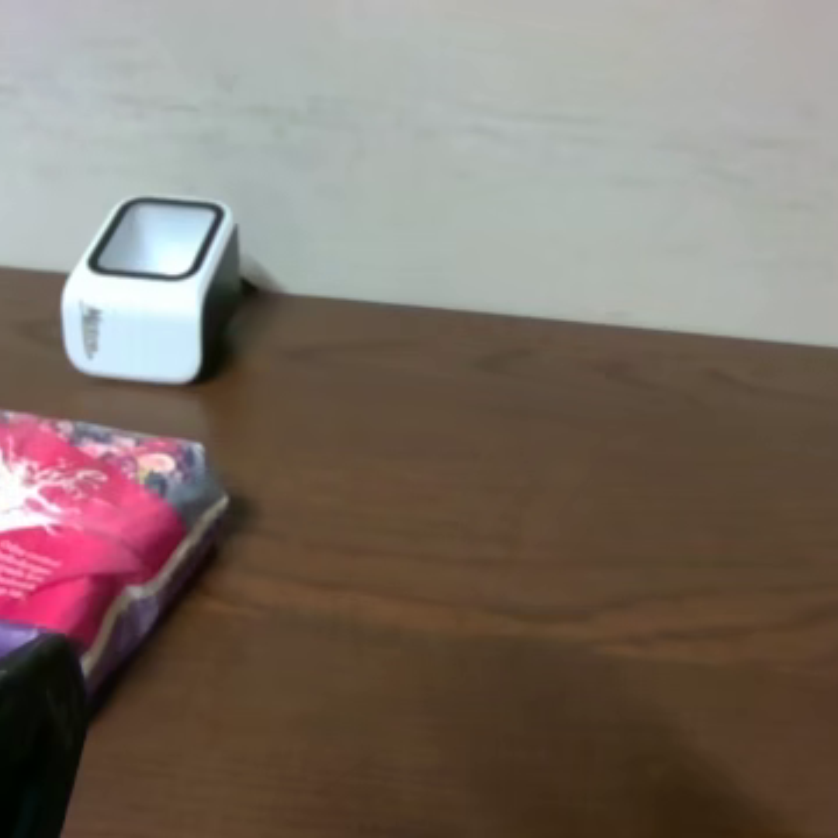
(1) How far sideways must you move the gripper to be aligned with the small white scanner located at x=154, y=280? Answer in a sentence.
Solution: The left-right offset of the small white scanner located at x=154, y=280 with respect to the end effector is 7.2 inches to the left.
(2) Measured only along the gripper's pointing direction, how far away from the fingertips is the small white scanner located at x=154, y=280? Answer in a sentence.
Solution: In the pointing direction, the distance still to close between the jaws and the small white scanner located at x=154, y=280 is 15.0 inches.
